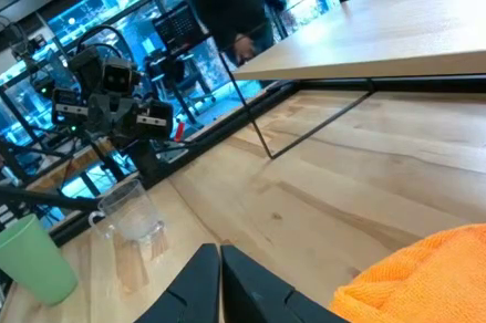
Is the green cup lost if only the left half of the frame is kept?

no

Assuming x increases rightward, does the cloth at (463, 282) have a larger x-coordinate than the image's centre pixel?

yes

